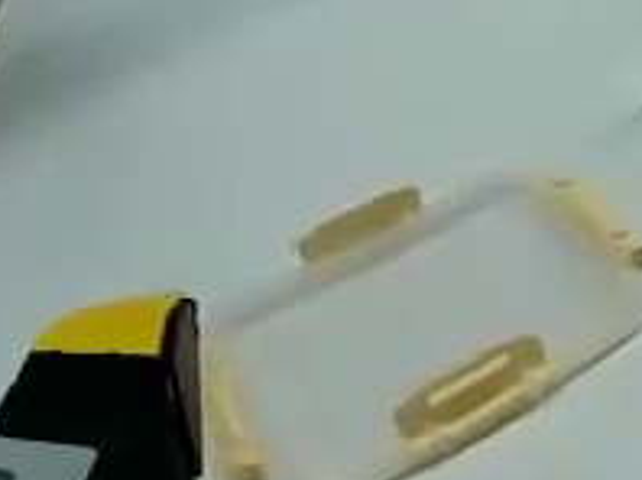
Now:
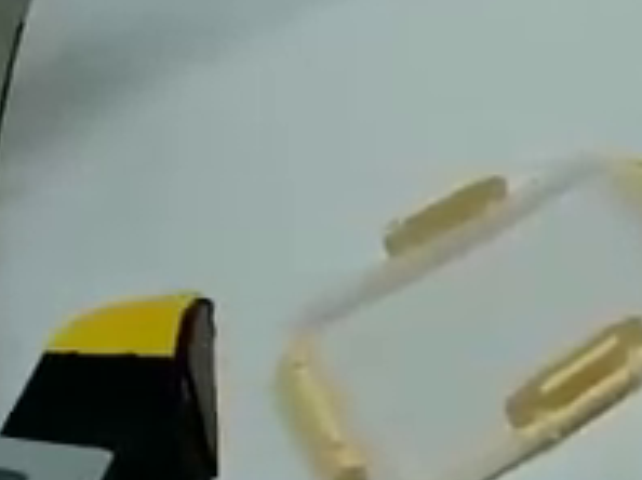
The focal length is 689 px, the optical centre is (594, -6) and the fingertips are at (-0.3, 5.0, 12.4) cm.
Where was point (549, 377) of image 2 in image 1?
[437, 391]
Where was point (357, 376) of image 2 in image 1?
[268, 379]
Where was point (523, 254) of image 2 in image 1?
[435, 268]
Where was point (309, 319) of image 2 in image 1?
[229, 321]
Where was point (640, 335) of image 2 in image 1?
[535, 355]
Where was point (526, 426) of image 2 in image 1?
[417, 438]
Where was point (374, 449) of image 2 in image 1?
[276, 449]
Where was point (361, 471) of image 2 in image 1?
[260, 470]
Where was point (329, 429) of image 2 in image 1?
[234, 428]
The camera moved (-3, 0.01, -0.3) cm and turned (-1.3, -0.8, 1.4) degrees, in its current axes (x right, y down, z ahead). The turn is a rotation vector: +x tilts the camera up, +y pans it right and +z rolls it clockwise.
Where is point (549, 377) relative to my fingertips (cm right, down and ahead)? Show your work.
In image 1: (437, 391)
Lens distortion: too large to triangulate
Depth by eye ≈ 20.3 cm
Right of the camera ≈ -1.5 cm
Down from the camera ≈ 12.7 cm
From the fingertips = (right, down, depth) − fingertips = (-1.5, 12.7, 20.3) − (-0.3, 5.0, 12.4) = (-1.2, 7.7, 7.9) cm
Between the fingers? no
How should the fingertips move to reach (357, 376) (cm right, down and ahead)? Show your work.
In image 1: (268, 379)
Lens distortion: too large to triangulate
Depth by eye ≈ 23.4 cm
Right of the camera ≈ -9.5 cm
Down from the camera ≈ 15.3 cm
From the fingertips = (right, down, depth) − fingertips = (-9.5, 15.3, 23.4) − (-0.3, 5.0, 12.4) = (-9.2, 10.3, 11.0) cm
Between the fingers? no
